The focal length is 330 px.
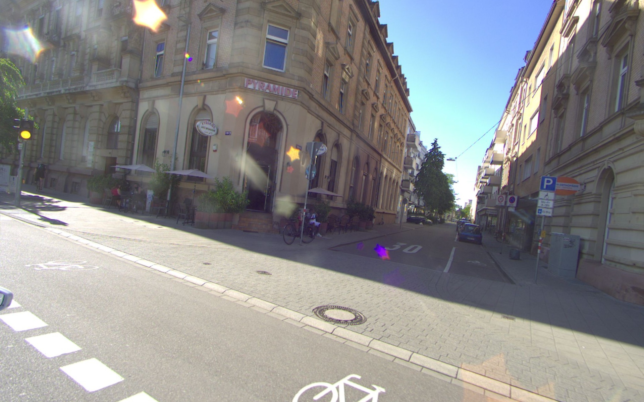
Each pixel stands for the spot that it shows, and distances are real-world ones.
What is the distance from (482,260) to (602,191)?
5.64 metres

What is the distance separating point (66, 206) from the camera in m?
14.5

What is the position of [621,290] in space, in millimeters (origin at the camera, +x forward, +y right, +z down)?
(8600, 7745, 2009)

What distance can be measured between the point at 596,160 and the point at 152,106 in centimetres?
1951

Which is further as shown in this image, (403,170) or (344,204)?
(403,170)

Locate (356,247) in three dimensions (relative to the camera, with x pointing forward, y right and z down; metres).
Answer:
(14.25, 1.43, 1.56)

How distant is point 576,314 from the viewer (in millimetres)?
6787

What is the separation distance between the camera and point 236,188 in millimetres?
13887

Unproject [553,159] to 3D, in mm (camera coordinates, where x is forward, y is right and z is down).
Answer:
(17190, 11967, -2541)

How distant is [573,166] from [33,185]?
33984 millimetres

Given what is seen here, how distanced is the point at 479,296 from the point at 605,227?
23.6ft

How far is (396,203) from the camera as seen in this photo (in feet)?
128

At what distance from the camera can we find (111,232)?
30.5ft

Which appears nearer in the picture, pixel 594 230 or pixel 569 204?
pixel 594 230

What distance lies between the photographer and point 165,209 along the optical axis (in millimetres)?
15305

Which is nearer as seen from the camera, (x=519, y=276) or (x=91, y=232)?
(x=91, y=232)

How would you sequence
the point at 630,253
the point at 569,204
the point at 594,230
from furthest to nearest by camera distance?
the point at 569,204
the point at 594,230
the point at 630,253

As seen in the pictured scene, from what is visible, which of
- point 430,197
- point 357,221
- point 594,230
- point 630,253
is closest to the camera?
point 630,253

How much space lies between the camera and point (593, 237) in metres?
11.4

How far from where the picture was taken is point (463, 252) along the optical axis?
17.7m

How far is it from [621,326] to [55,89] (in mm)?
30405

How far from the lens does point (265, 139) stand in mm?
16057

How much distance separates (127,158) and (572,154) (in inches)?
865
